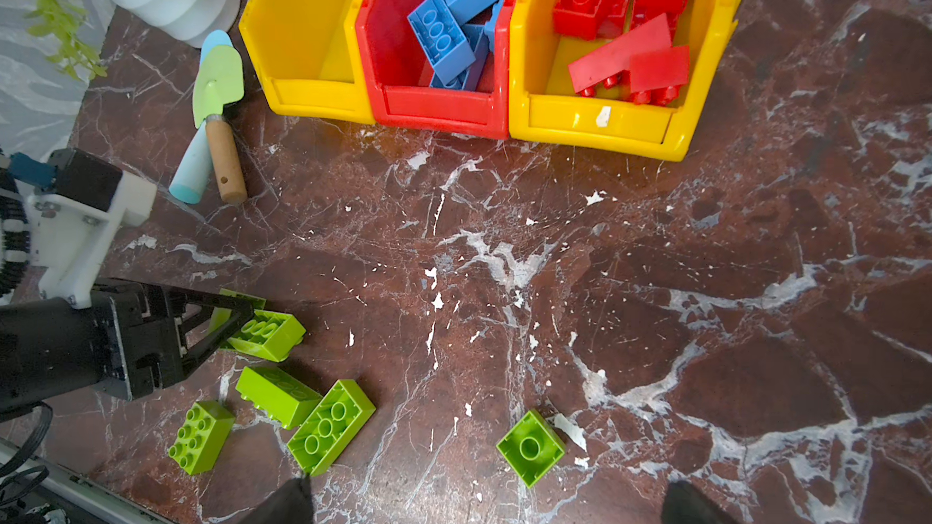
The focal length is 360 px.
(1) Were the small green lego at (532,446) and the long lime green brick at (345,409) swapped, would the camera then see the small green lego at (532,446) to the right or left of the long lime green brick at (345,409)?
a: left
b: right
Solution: a
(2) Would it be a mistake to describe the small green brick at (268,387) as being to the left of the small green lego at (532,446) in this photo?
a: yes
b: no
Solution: b
